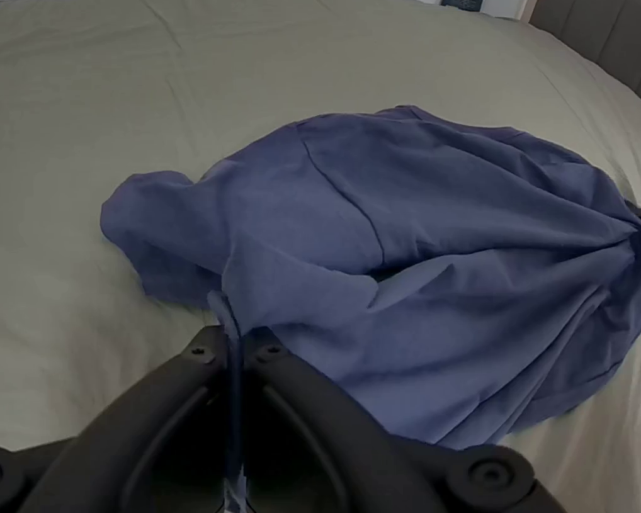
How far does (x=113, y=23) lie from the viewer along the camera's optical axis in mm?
404

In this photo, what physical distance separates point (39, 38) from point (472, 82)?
693 millimetres

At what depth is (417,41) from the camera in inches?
22.13

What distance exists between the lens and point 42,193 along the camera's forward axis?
224 mm

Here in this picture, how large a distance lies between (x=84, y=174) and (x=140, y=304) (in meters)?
0.133

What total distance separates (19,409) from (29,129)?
266 mm

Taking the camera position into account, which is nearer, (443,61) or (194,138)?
(194,138)

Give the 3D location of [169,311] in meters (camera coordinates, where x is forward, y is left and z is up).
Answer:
(0.212, 0.093, -0.038)

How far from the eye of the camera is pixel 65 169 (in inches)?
9.51

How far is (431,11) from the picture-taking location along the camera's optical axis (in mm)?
752

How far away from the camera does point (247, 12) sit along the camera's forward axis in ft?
1.639

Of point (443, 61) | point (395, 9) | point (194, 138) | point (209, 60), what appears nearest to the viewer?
point (194, 138)

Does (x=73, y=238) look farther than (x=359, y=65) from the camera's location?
No

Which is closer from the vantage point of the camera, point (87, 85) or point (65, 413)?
point (65, 413)

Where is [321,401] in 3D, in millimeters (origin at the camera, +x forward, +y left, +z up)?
(78, -1, -33)

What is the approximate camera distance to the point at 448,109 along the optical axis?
0.430 m

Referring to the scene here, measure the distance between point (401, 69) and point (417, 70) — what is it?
0.094 ft

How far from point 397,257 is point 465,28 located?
0.767 metres

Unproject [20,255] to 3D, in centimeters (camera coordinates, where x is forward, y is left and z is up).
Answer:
(19.4, 20.9, -1.1)

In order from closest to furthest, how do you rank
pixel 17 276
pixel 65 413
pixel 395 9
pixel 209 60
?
pixel 65 413, pixel 17 276, pixel 209 60, pixel 395 9

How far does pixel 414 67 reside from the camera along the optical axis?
48.7 centimetres

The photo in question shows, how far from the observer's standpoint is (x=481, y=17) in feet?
2.755

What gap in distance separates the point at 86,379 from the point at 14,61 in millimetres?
447
